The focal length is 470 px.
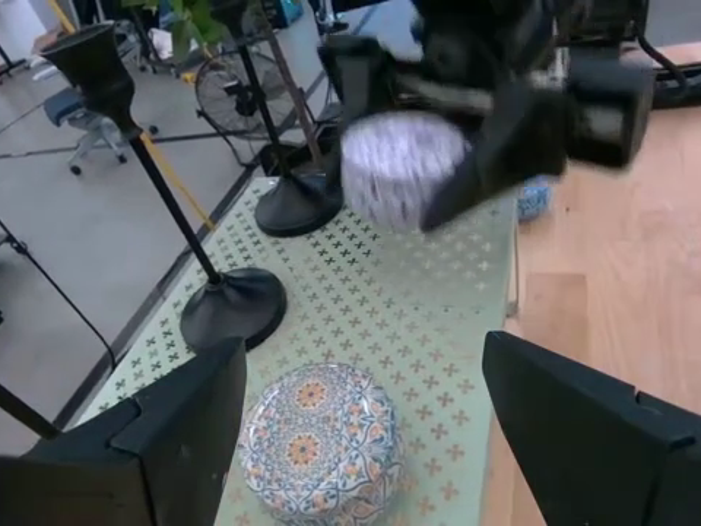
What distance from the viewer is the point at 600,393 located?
74 millimetres

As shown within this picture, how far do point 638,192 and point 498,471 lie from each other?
12.90 inches

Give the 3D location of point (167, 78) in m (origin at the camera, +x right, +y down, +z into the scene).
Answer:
(-1.647, -1.660, 4.135)

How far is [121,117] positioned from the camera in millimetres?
196

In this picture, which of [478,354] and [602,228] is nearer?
[478,354]

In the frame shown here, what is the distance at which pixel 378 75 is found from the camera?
0.272 metres

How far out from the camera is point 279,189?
34.2cm

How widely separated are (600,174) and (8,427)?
1.916 m

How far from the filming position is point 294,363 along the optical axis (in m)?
0.251

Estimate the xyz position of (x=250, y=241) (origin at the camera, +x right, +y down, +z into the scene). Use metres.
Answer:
(-0.074, -0.016, 0.343)

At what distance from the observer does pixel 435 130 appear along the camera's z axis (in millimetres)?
241

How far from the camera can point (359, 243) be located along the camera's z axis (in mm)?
312

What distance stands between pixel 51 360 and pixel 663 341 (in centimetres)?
201.3

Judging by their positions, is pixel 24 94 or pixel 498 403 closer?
pixel 498 403

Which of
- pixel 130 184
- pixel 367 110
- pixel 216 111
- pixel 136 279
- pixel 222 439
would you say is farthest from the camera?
pixel 130 184

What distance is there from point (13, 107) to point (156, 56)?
5.844 feet

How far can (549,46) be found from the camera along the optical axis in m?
0.259

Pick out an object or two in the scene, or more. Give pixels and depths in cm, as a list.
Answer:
- round orange-and-blue patterned tin (317, 439): 16.9 cm
